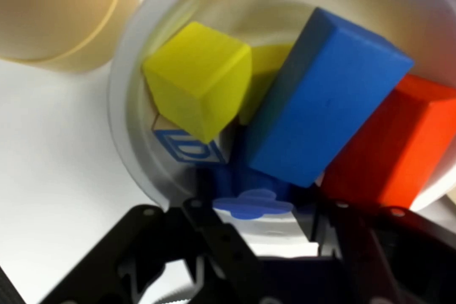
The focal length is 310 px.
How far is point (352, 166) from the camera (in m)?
0.13
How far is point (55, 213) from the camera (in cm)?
21.7
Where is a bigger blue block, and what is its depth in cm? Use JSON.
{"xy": [346, 66], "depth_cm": 10.1}
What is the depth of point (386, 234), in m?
0.11
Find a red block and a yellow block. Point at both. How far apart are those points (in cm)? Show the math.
Red block: pixel (378, 173), depth ≈ 12.3 cm
Yellow block: pixel (198, 69), depth ≈ 12.0 cm
Difference across the image ≈ 8.2 cm
Depth difference = 12.3 - 12.0 = 0.3 cm
Total distance = √(difference across the image² + depth difference²) = √(8.2² + 0.3²) = 8.2 cm
